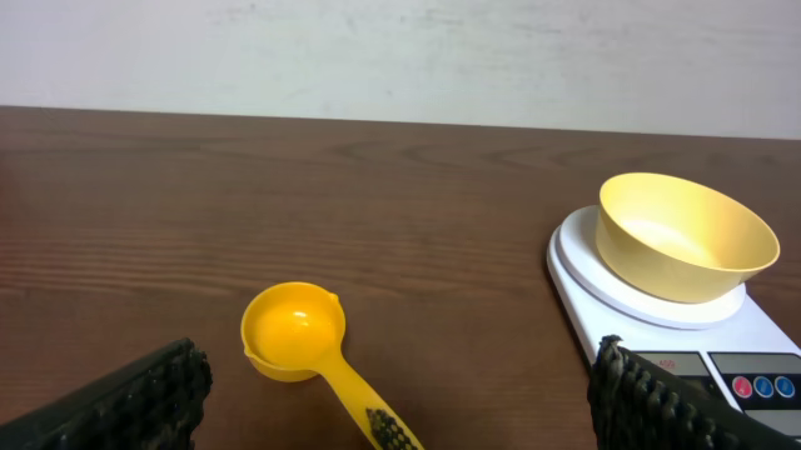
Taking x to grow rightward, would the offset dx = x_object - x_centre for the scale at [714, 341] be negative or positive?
positive

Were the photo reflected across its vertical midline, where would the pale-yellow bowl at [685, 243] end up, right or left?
left

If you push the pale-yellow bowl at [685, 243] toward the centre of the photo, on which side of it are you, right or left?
right

